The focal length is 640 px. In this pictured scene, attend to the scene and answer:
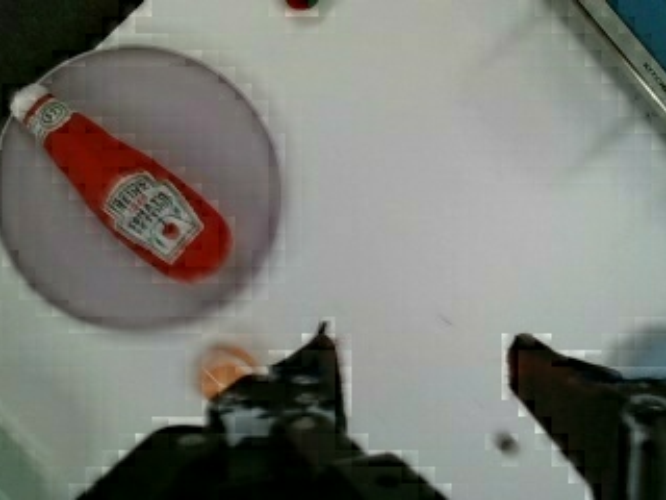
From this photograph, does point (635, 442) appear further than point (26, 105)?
No

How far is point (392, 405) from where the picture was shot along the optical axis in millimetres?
598

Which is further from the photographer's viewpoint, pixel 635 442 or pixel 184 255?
pixel 184 255

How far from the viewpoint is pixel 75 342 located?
577 millimetres

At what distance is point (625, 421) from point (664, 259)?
55.0cm

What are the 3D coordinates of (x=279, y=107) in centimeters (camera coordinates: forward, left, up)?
(58.8, 4.9, 13.1)

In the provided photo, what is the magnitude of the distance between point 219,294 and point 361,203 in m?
0.15

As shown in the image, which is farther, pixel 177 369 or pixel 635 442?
pixel 177 369

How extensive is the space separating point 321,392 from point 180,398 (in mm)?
492

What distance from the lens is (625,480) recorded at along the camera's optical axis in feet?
0.41

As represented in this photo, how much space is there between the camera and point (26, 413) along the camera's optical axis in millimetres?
575

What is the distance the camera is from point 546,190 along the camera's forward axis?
60.3 cm

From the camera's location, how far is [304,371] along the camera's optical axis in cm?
13.5

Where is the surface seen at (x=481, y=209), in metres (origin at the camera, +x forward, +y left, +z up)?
(0.600, -0.136, 0.037)

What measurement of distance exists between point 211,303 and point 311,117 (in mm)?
193

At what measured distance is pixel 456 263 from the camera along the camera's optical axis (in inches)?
23.63

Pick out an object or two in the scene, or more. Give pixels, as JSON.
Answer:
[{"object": "grey plate", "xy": [61, 282]}]

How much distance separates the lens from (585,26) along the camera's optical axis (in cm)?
60.2
